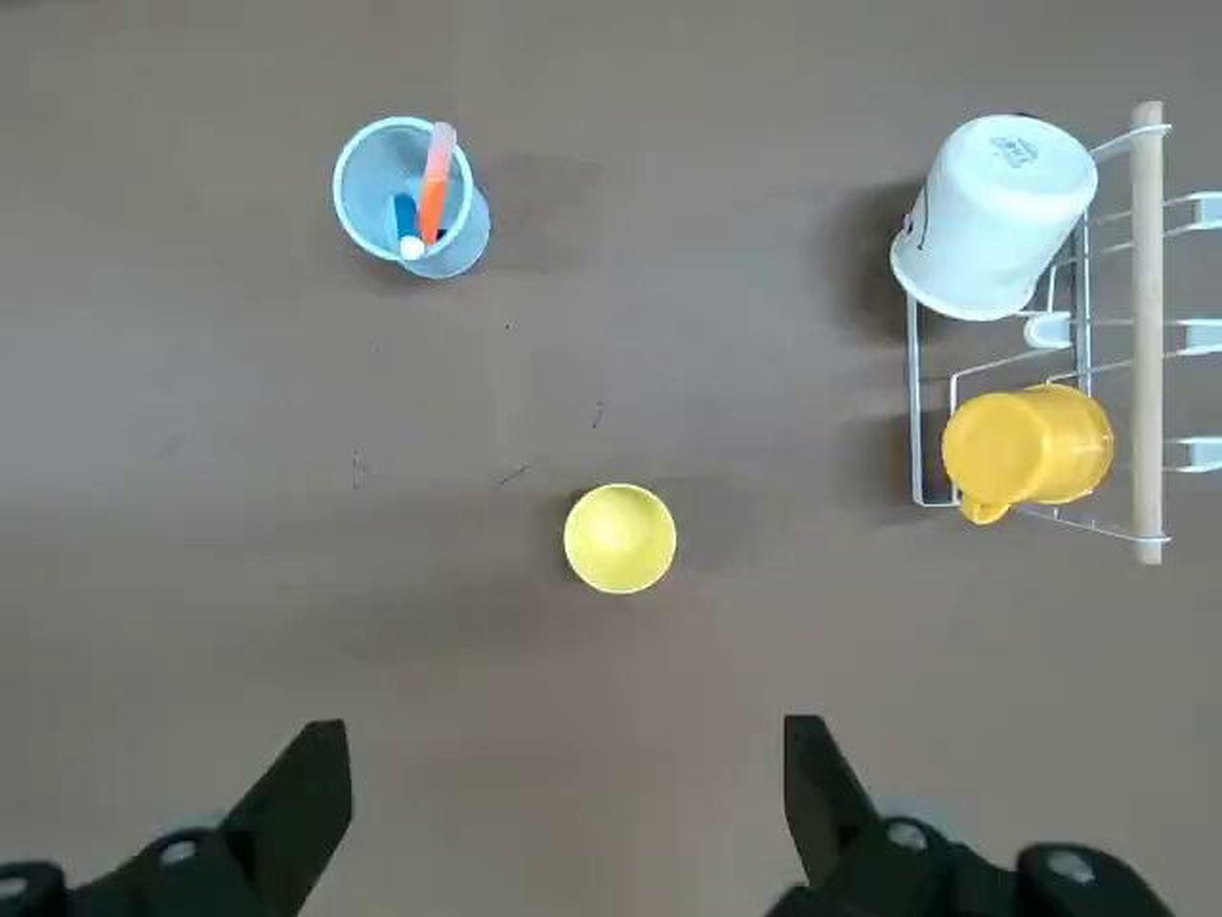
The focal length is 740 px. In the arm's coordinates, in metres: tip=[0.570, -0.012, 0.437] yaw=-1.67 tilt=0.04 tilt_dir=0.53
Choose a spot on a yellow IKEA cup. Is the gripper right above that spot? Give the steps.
Yellow IKEA cup: pixel (619, 535)
Spot straight below the gripper: (617, 493)
Gap right in the picture ≈ 0.000 m
Gap up in the picture ≈ -0.034 m
Picture right, in the arm's axes = (cos(yaw), sin(yaw)) = (cos(-1.67), sin(-1.67)) = (-0.099, -0.995)
Picture up, in the arm's axes = (-sin(yaw), cos(yaw)) = (0.995, -0.099)
Move = gap right · picture right + gap up · picture up = 0.000 · (-0.099, -0.995) + (-0.034) · (0.995, -0.099) = (-0.034, 0.003) m
New position = tip + move = (0.570, -0.012) + (-0.034, 0.003) = (0.536, -0.009) m
Distance to move = √((-0.034)² + 0.003²) = 0.034 m
Lined up (within 0.02 m)? 0.034 ≥ 0.02, so no
